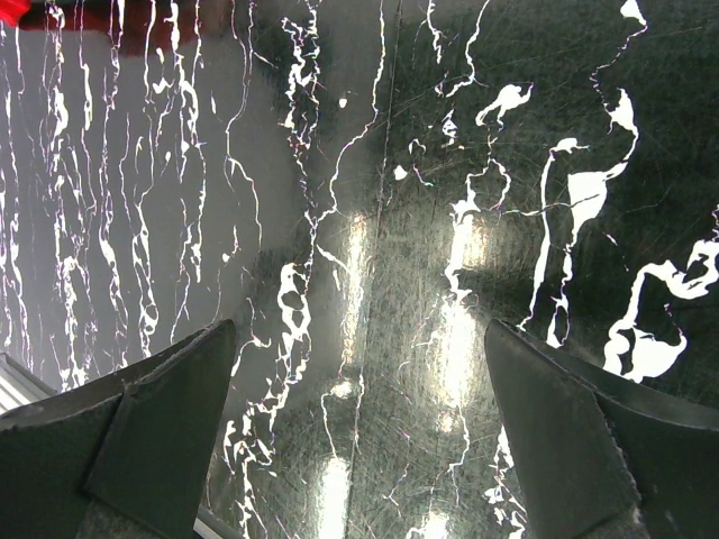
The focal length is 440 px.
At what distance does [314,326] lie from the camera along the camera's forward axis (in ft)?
0.803

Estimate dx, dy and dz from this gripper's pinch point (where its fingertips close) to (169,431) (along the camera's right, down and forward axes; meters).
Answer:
(-0.043, 0.017, -0.049)

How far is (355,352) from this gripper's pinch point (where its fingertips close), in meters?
0.083

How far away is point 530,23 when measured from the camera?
16.4 centimetres

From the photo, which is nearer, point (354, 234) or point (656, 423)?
point (656, 423)

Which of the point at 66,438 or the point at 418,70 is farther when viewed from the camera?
the point at 418,70

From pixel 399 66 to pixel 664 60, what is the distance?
4.01 inches

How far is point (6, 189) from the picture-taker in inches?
19.34

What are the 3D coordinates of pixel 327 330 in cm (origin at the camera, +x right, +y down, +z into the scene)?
(-2.0, 3.1, 23.9)

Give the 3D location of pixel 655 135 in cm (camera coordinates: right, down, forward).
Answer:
(9.8, -4.7, 14.6)

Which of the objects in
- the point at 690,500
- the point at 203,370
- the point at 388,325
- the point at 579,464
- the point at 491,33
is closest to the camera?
the point at 690,500

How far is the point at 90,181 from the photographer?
376 millimetres

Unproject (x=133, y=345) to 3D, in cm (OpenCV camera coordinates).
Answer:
(-19.2, 5.9, 36.4)

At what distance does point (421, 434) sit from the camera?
0.212 m

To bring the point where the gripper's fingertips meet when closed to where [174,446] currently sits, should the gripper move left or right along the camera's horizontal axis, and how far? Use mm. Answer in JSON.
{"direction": "left", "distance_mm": 43}

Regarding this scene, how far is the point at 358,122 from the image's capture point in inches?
8.38

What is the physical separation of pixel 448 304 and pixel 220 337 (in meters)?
0.102

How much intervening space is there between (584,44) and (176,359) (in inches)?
6.64

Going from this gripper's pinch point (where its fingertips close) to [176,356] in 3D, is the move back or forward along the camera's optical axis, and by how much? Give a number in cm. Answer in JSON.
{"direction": "back", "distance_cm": 3.9}

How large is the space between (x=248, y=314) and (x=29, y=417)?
0.204 meters

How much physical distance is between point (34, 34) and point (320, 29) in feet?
1.167

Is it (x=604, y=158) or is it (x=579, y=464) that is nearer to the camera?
(x=579, y=464)

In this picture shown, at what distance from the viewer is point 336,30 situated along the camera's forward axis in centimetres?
21.5

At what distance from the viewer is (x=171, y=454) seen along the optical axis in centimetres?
10.2

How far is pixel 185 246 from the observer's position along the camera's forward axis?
305 mm

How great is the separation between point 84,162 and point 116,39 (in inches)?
4.28

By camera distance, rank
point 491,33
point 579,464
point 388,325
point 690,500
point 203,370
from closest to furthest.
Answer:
point 690,500 < point 579,464 < point 203,370 < point 491,33 < point 388,325
